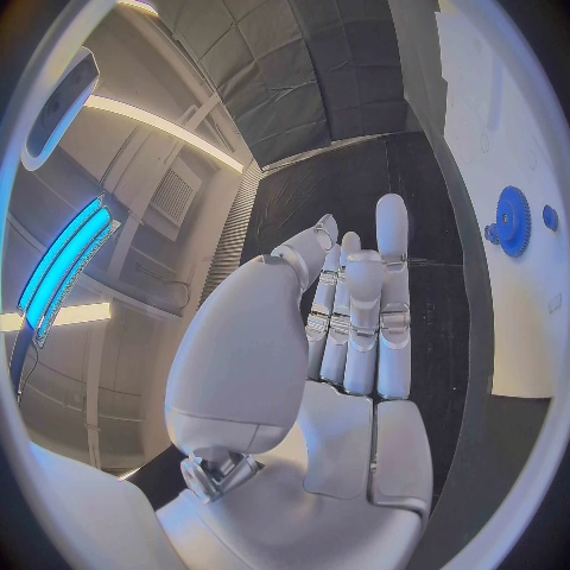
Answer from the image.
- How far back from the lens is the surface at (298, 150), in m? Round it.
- 1.10 metres
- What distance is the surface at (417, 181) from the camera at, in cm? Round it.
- 64 centimetres
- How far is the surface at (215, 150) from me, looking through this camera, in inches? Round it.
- 52 inches
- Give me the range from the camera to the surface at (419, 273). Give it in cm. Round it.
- 59 centimetres
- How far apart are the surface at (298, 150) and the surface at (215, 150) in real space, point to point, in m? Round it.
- 0.88 metres
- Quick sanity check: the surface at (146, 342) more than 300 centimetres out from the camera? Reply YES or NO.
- NO
